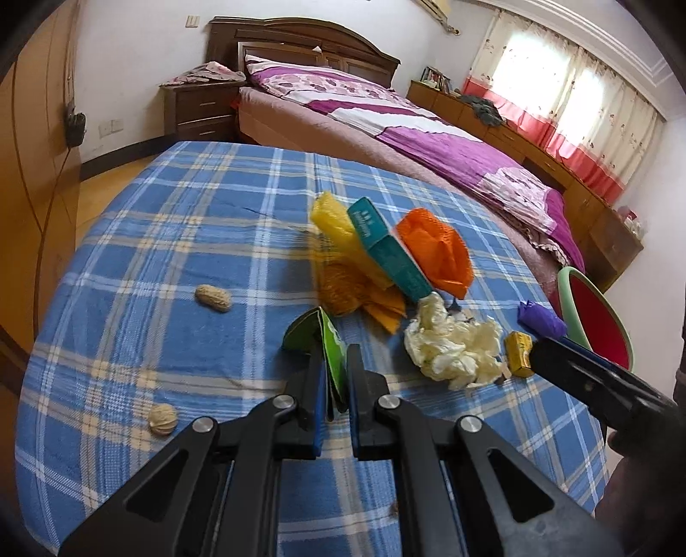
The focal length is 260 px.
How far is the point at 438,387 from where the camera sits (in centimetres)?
16.9

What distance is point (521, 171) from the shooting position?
4.596 feet

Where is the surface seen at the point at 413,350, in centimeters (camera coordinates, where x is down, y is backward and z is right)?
(4.3, -16.1, 4.7)

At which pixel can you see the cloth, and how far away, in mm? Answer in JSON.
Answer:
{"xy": [171, 239], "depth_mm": 191}

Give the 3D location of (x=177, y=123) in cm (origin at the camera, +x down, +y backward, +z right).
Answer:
(-90.5, -107.1, -91.9)

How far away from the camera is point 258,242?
0.711ft

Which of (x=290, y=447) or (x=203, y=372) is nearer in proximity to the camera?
(x=290, y=447)

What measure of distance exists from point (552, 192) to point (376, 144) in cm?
137.7

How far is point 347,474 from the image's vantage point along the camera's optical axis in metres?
0.117

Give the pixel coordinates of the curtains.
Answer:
(570,86)

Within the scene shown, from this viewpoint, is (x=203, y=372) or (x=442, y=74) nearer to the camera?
(x=203, y=372)

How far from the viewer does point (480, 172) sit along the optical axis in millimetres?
755

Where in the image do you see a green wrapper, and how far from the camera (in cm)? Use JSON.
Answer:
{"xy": [332, 349], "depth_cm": 11.8}

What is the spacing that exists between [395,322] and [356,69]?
2.667 metres

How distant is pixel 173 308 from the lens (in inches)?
6.06

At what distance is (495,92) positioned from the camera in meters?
2.215

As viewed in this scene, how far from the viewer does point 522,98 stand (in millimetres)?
2019

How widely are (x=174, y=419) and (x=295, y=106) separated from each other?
1.354 metres

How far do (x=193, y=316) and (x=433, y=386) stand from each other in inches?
6.77
